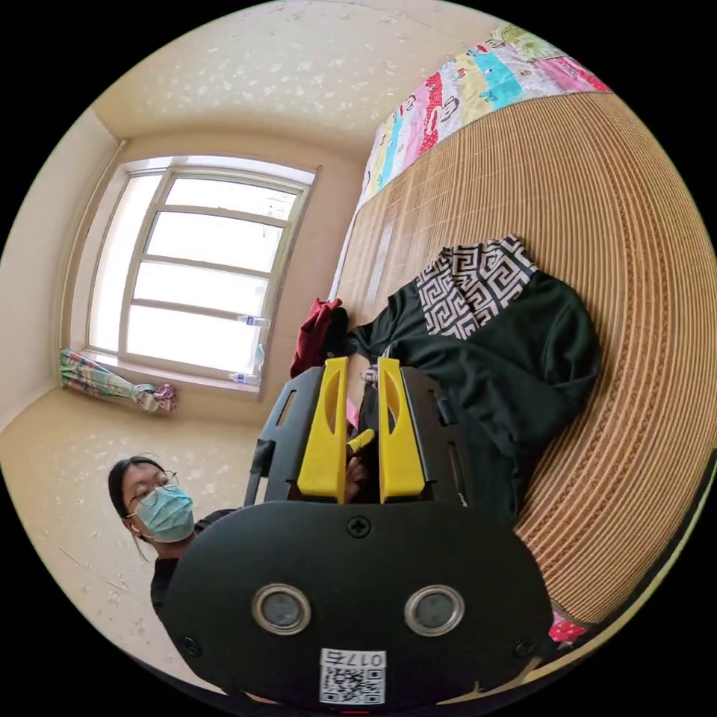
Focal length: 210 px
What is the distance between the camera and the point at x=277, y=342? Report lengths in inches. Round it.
Roughly 70 in.
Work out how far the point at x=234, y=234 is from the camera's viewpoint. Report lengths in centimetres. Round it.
Roughly 152 cm.
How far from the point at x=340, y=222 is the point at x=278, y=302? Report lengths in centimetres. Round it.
Roughly 91 cm.
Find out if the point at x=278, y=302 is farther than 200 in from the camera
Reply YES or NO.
NO.
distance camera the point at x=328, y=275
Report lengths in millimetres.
Roughly 1737 mm.
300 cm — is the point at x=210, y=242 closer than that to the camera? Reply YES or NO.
YES.
